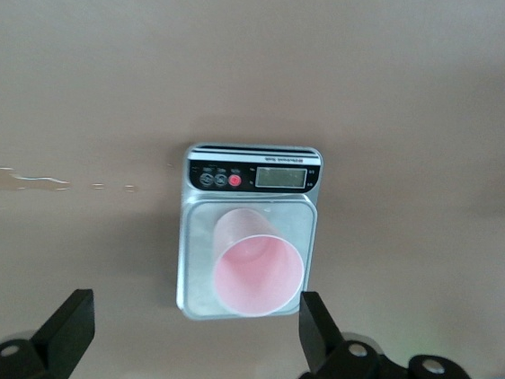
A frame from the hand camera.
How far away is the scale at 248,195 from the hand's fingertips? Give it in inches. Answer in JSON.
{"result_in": 7.6}
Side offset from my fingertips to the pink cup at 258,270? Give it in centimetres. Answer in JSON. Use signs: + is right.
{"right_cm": 5.0}
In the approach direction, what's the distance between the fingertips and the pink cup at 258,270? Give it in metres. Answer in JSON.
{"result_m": 0.195}
